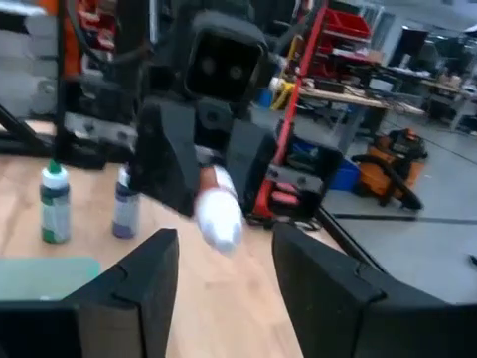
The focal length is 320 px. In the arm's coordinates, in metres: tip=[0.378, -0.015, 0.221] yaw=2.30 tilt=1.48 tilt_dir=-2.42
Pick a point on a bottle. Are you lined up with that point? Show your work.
Bottle: at (56, 188)
Going straight down, the gripper lands at: (226, 235)
Offset right in the picture ≈ -0.150 m
Offset up in the picture ≈ 0.230 m
Picture right, in the arm's axes = (cos(yaw), sin(yaw)) = (cos(2.30), sin(2.30)) = (-0.666, 0.746)
Picture up, in the arm's axes = (-sin(yaw), cos(yaw)) = (-0.746, -0.666)
Move = offset right × picture right + offset up × picture up = -0.150 × (-0.666, 0.746) + 0.230 × (-0.746, -0.666) = (-0.072, -0.265) m
Target = tip + move = (0.378, -0.015) + (-0.072, -0.265) = (0.306, -0.280) m
Distance to move = √((-0.072)² + (-0.265)²) = 0.275 m
Lined up (within 0.02 m)? 0.275 ≥ 0.02, so no
